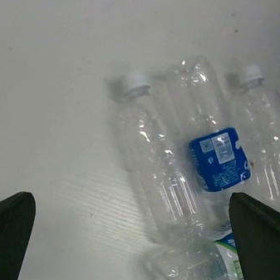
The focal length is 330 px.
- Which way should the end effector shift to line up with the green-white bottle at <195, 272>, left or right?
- Right
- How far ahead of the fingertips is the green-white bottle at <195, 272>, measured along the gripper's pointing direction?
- Around 5.5 cm
